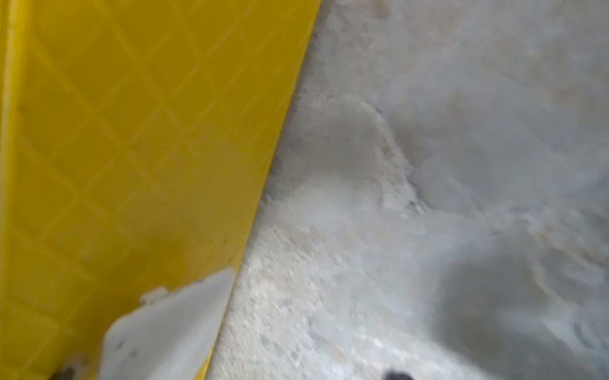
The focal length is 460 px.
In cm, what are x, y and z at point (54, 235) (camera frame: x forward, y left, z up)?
(7.3, 4.1, -0.7)

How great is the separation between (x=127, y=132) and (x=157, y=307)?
0.131 ft

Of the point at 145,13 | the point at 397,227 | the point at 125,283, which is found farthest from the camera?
the point at 397,227

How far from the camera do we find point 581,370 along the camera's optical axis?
102mm

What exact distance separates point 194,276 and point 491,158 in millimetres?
72

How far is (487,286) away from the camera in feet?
0.354

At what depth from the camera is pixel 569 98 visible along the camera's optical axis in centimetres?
9.1

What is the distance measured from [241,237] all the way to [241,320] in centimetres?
3.8

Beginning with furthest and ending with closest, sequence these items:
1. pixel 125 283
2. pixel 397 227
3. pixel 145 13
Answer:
pixel 397 227
pixel 125 283
pixel 145 13

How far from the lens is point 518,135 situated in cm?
9.7

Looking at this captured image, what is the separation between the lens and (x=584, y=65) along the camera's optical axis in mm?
88

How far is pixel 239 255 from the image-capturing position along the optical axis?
0.132 meters

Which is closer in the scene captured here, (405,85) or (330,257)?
(405,85)

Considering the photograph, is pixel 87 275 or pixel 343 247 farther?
pixel 343 247

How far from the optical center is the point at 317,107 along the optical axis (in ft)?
0.392

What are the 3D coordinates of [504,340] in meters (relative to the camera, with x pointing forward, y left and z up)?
(0.109, -0.041, -0.029)

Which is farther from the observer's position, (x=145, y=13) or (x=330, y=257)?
(x=330, y=257)

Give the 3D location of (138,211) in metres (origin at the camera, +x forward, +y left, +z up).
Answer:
(0.087, 0.032, -0.004)

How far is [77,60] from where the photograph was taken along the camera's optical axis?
6.2 centimetres

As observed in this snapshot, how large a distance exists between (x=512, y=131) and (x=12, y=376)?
10.4cm

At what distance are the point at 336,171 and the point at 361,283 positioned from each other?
2.8 centimetres

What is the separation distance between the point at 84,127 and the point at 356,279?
0.080m

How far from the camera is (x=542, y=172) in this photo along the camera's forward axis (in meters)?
0.096
